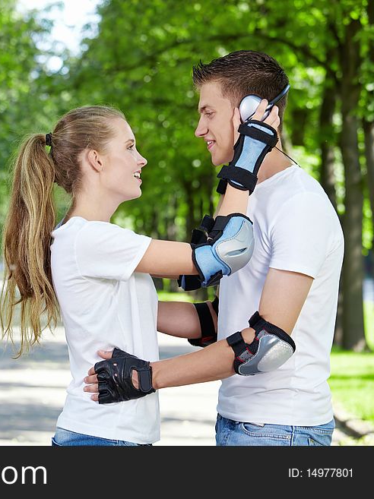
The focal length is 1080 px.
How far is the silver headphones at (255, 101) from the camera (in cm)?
332.8
